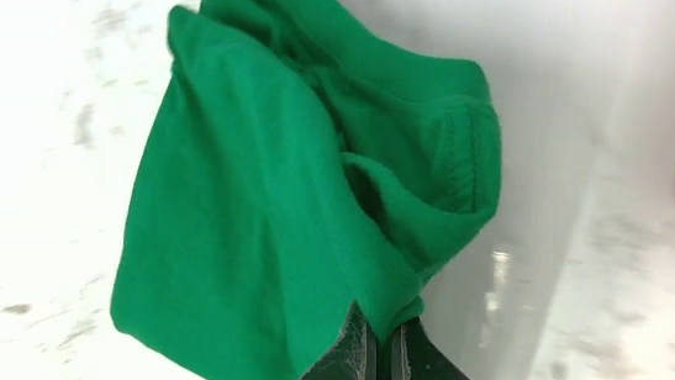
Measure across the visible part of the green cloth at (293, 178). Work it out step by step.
Actual size ≈ 20.5 cm
Endpoints: (184, 367), (376, 37)
Apparent size = √((376 − 184)² + (367 − 37)²) = 382 px
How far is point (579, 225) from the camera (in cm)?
26.1
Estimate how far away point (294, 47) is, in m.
0.236
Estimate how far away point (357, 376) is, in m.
0.088
